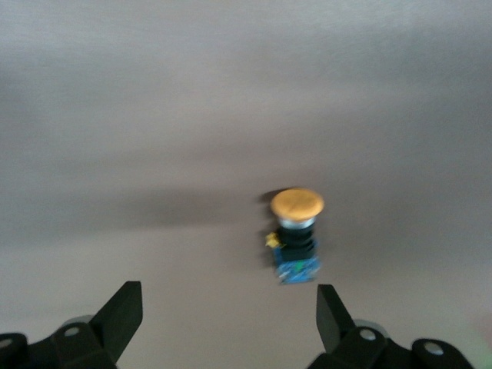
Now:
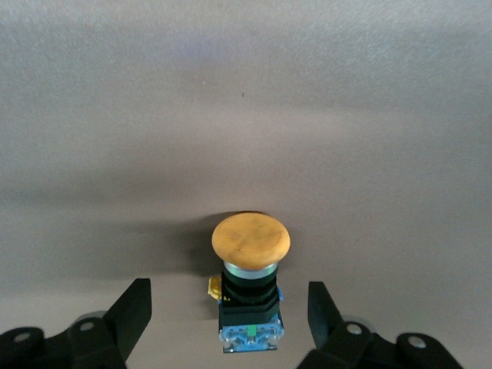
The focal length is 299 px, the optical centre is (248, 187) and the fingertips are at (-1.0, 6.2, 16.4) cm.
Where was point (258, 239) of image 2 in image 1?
[301, 203]
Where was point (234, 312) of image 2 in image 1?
[286, 253]
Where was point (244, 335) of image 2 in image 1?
[293, 270]
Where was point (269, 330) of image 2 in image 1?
[310, 265]
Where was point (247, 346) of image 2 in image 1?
[295, 279]
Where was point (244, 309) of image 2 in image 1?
[293, 251]
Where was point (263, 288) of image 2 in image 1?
[305, 235]
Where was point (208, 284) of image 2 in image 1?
[264, 241]
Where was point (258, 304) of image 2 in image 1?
[303, 247]
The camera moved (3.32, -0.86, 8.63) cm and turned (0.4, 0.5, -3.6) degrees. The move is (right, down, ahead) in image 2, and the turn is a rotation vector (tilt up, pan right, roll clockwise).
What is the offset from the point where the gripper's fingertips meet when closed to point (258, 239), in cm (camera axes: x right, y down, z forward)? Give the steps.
Same point in image 1: (301, 203)
Lens distortion: small
Corrected for the turn = (301, 203) rotated by (-0.4, -0.5, 3.6) degrees = (297, 208)
Shift in x = 297 - 258 = 39 px
Pixels from centre = 297 - 248 = 49 px
Depth = (focal length * move right - pixels from centre * move ahead) / shift = (299 * 3.32 - 49 * 8.63) / 39 = (992.68 - 422.87) / 39 = 569.81 / 39 = 14.6 cm
Right of the camera = (x - centre x) * depth / focal length = (258 - 248) * 14.6 / 299 = 0.5 cm
Down from the camera = (y - centre y) * depth / focal length = (239 - 187) * 14.6 / 299 = 2.5 cm
Offset = (right, down, depth) - fingertips = (0.5, 2.5, 14.6) - (-1.0, 6.2, 16.4) = (1.5, -3.7, -1.8) cm
Between the fingers? no
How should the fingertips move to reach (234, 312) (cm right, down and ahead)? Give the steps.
Same point in image 1: (286, 253)
Lens distortion: small
Corrected for the turn = (286, 253) rotated by (-0.4, -0.5, 3.6) degrees = (279, 257)
Shift in y = 257 - 312 = -55 px
Pixels from centre = 257 - 187 = 70 px
Depth = (focal length * move down - pixels from centre * move ahead) / shift = (299 * (-0.86) - 70 * 8.63) / (-55) = (-257.14 - 604.1) / (-55) = -861.24 / (-55) = 15.7 cm
Right of the camera = (x - centre x) * depth / focal length = (234 - 248) * 15.7 / 299 = -0.7 cm
Down from the camera = (y - centre y) * depth / focal length = (312 - 187) * 15.7 / 299 = 6.6 cm
Offset = (right, down, depth) - fingertips = (-0.7, 6.6, 15.7) - (-1.0, 6.2, 16.4) = (0.3, 0.4, -0.7) cm
Between the fingers? yes
